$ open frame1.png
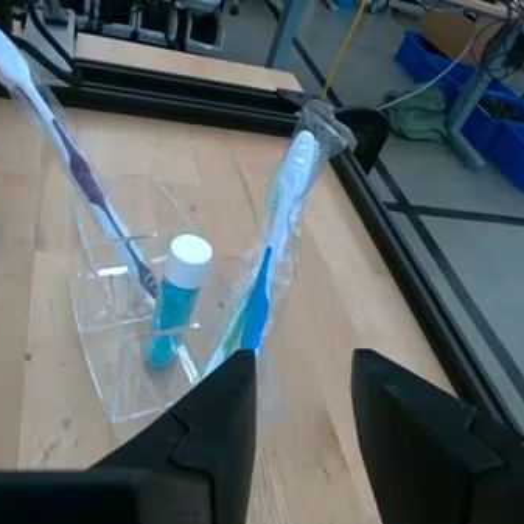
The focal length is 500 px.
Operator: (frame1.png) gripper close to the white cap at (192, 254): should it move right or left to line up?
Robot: Left
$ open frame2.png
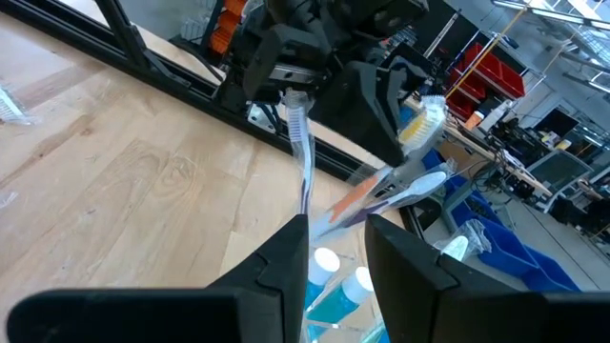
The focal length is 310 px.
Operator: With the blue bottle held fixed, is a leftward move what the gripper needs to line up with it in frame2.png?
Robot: No
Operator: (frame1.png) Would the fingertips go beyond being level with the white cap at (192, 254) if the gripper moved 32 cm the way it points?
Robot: Yes
